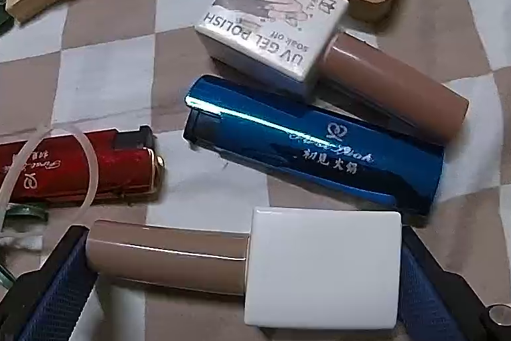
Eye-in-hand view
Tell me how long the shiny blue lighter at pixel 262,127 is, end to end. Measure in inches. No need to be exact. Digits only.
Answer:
3
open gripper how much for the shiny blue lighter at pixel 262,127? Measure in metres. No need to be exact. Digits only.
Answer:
0.02
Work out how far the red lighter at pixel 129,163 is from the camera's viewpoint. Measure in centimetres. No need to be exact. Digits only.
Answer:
12
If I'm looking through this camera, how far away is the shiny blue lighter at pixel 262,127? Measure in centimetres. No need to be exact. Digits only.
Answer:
12
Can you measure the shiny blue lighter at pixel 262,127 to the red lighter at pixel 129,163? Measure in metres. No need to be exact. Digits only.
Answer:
0.04
